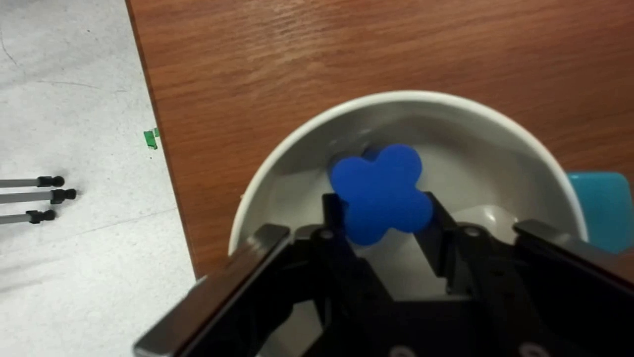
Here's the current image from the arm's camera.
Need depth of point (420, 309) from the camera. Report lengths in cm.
9.2

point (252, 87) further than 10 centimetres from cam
Yes.

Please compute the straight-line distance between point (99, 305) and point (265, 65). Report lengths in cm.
109.2

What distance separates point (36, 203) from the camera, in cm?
96.8

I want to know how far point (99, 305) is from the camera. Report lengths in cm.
101.6

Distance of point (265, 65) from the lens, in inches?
7.4

